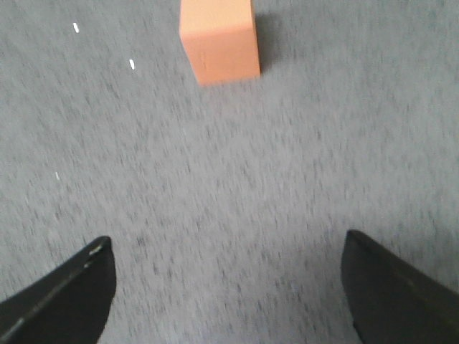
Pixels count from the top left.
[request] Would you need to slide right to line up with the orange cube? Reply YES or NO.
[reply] NO
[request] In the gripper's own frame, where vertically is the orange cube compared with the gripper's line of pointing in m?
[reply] You need 0.073 metres up.
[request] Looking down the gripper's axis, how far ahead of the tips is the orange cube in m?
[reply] Looks like 0.205 metres.
